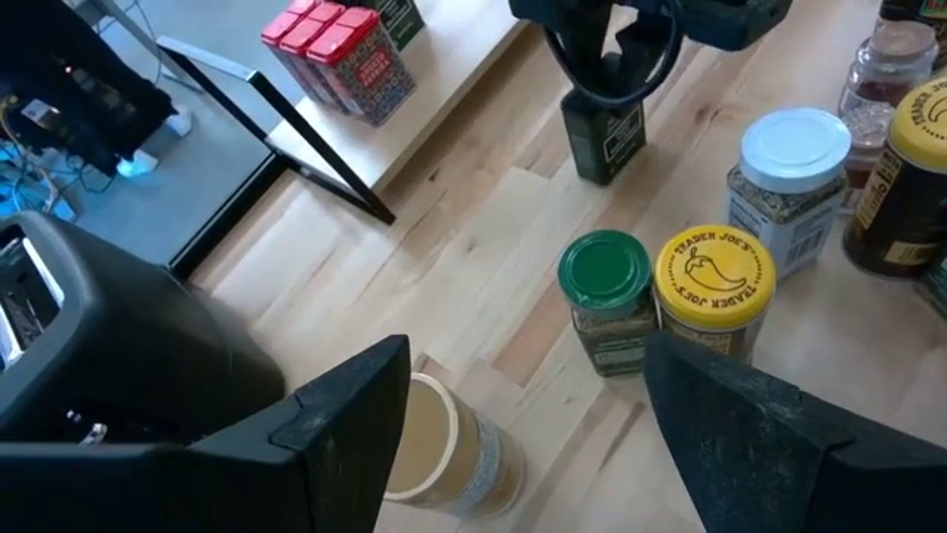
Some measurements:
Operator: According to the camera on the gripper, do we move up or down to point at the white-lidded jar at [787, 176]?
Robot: up
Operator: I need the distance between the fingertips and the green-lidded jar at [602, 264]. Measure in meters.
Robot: 0.14 m
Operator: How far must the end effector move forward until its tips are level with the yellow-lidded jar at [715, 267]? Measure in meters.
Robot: 0.10 m
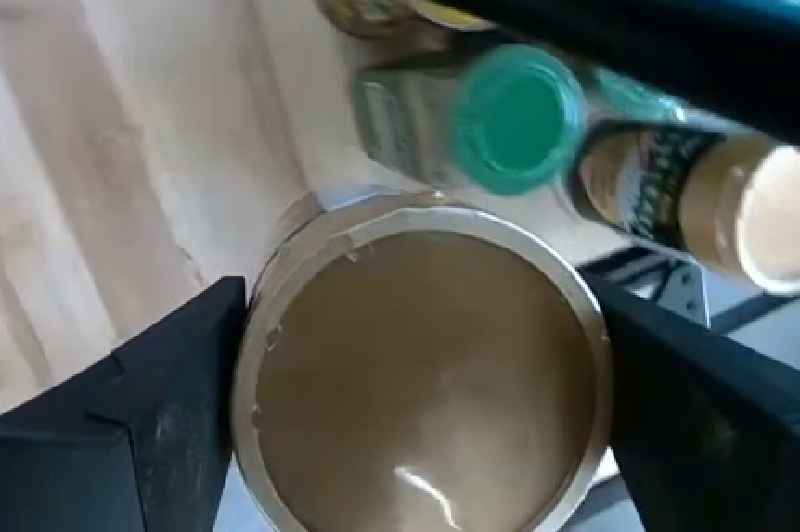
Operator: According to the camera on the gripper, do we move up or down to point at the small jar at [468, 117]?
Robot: up
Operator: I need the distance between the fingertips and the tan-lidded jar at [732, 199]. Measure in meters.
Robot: 0.16 m
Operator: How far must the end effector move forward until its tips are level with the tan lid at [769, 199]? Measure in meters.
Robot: 0.10 m
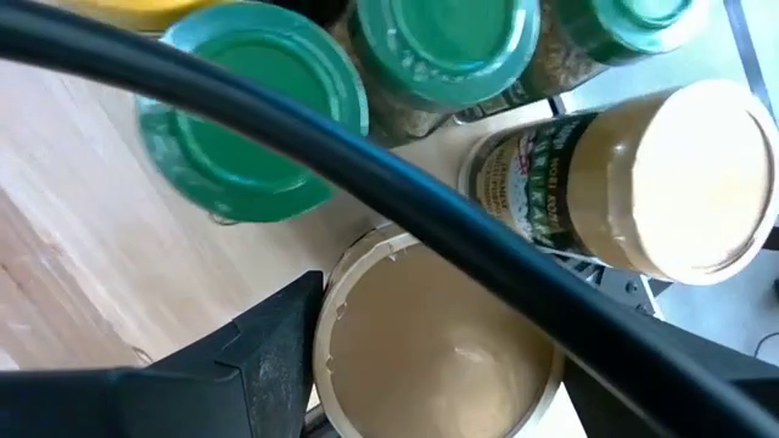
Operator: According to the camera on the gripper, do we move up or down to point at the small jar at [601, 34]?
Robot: up
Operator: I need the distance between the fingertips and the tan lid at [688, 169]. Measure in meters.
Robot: 0.08 m
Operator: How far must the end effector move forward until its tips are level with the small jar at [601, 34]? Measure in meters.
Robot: 0.02 m
